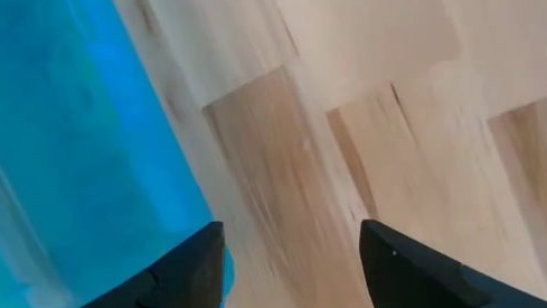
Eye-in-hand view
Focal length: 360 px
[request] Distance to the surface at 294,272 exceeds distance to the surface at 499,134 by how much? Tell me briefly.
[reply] Looks like 1.2 inches.
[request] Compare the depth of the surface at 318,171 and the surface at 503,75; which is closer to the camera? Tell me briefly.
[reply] The surface at 503,75.
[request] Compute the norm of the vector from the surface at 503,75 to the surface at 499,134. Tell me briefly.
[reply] roughly 0.7 inches
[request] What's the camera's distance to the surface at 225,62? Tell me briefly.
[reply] The camera is 5.5 inches from the surface at 225,62.
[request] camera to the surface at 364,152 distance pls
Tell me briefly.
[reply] It's roughly 5.2 inches from the lens.
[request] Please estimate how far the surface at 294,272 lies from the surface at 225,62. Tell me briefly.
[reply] Somewhere around 3.5 inches.
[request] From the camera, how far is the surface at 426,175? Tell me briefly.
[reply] Estimated at 5.0 inches.
